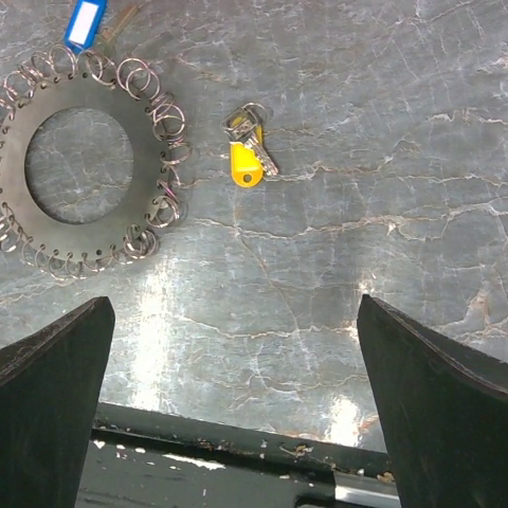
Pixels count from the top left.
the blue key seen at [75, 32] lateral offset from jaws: left: 11.6 cm
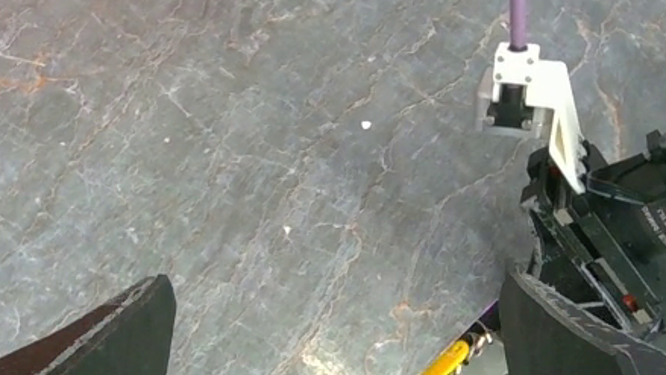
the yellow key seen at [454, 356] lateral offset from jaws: right: 7.1 cm
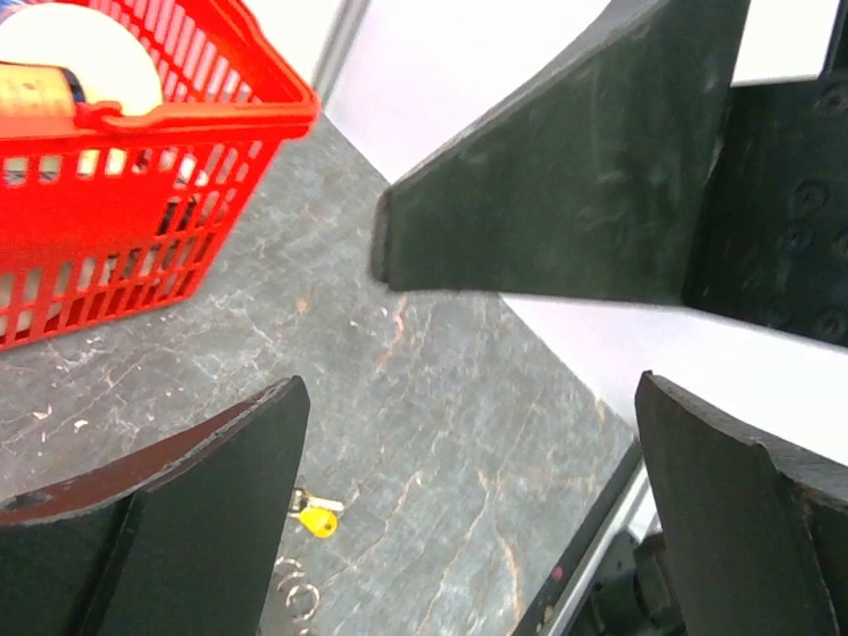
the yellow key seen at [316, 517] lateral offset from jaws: left: 13.1 cm
